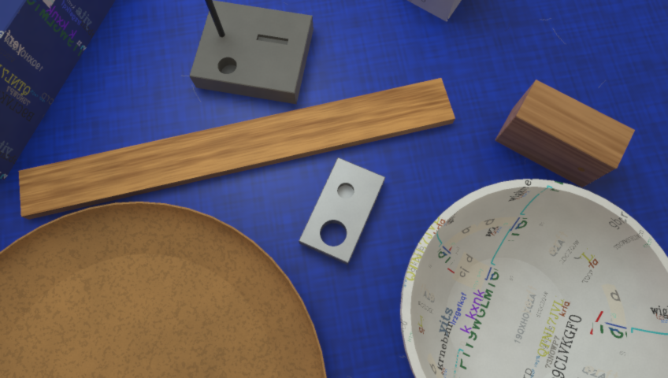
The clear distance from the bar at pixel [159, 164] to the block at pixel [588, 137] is 1.2 inches.
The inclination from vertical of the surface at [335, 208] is 90 degrees.
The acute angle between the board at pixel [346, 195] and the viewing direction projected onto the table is 25 degrees.
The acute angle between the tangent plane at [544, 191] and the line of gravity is 4 degrees.
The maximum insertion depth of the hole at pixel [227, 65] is 0.4 inches.
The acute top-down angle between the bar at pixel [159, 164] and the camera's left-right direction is 14 degrees.
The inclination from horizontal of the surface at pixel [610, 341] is 48 degrees.
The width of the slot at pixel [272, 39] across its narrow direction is 0.2 inches.
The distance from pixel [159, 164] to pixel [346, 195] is 5.0 inches.
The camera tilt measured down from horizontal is 74 degrees.
